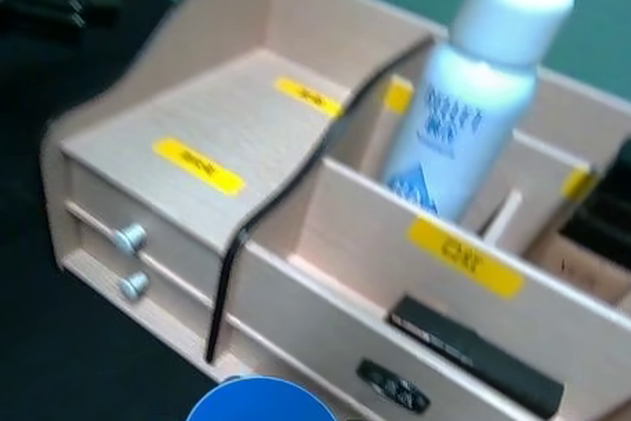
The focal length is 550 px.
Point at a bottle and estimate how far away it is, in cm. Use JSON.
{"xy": [475, 91], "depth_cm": 20.0}
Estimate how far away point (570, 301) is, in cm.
20.9
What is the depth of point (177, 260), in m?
0.258
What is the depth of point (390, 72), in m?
0.260
